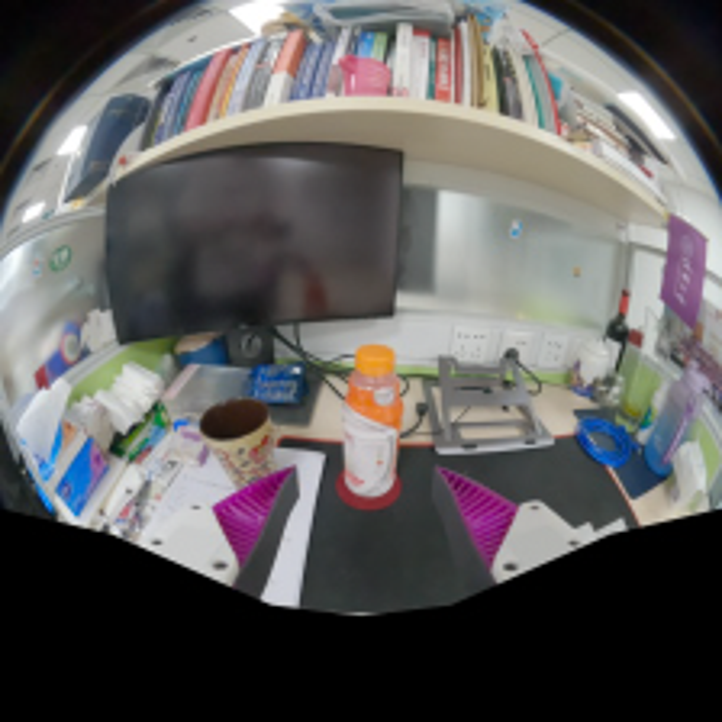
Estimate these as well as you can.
Prompt: The brown cup would fall on which page of a book spread, left or right, if the image is printed as-is?
Response: left

Prompt: If a robot correctly reported which side of the monitor the bottle at 375,407 is on, what did it report, left or right?
Response: right

Prompt: Would a coin placed midway between the bottle at 375,407 and the monitor be on the right of the monitor in the photo?
Response: yes

Prompt: Sliding a ruler held flat across the picture from its top edge downward, which of the monitor or the brown cup does the ruler reach first?
Response: the monitor

Prompt: For a loop over y counting up from 0 in top-left-origin pixel coordinates, which is reached first, the brown cup or the monitor?
Response: the monitor

